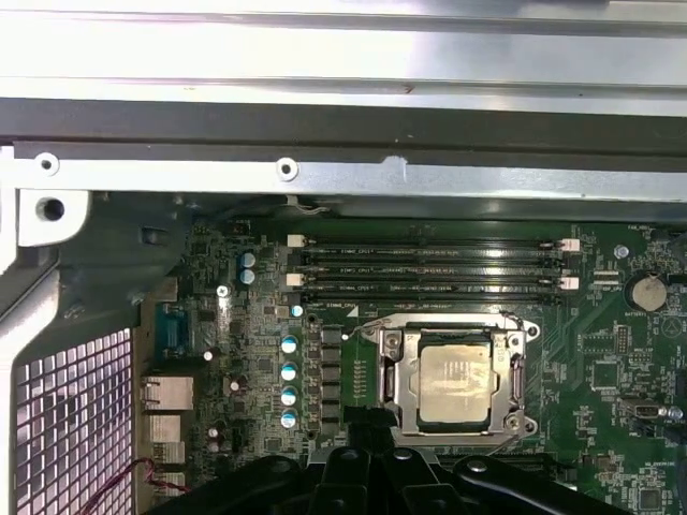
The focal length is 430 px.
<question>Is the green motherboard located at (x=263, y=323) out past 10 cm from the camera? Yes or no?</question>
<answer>Yes</answer>
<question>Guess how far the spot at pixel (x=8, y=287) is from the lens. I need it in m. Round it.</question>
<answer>Maybe 0.10 m.</answer>
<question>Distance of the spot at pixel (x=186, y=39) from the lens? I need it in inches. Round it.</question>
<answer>That's 10 in.</answer>
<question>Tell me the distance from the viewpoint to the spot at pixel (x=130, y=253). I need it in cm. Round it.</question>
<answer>Depth: 14 cm.</answer>
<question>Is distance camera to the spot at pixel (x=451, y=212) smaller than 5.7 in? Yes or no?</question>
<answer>No</answer>
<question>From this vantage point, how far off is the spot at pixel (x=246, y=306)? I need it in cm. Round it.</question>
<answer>Roughly 24 cm.</answer>
